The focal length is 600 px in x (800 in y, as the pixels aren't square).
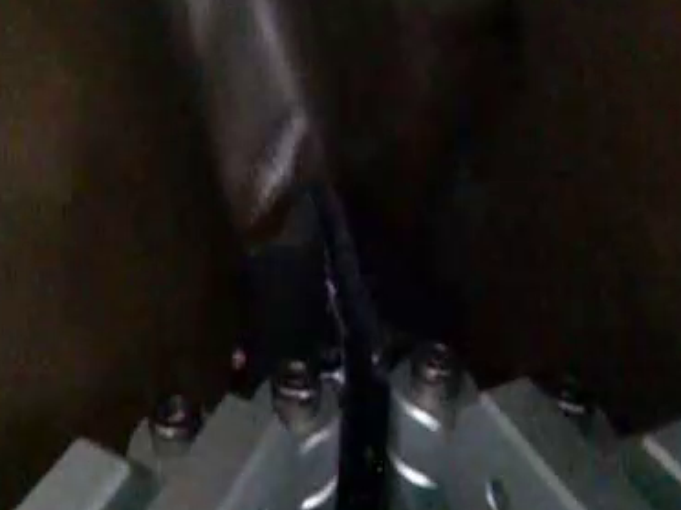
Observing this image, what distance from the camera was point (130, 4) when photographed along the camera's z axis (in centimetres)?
14.9

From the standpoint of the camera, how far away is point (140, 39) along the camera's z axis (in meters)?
0.149

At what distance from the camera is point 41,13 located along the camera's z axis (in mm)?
141

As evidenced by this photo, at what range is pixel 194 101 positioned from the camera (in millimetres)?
151

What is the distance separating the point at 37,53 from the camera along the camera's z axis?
14.0cm

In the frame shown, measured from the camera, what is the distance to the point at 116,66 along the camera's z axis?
0.482 feet

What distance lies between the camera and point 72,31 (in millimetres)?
144

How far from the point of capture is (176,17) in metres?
0.151

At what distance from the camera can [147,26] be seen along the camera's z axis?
0.150 metres

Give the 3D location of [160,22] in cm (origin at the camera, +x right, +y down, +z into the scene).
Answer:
(-4.8, -4.7, 15.0)
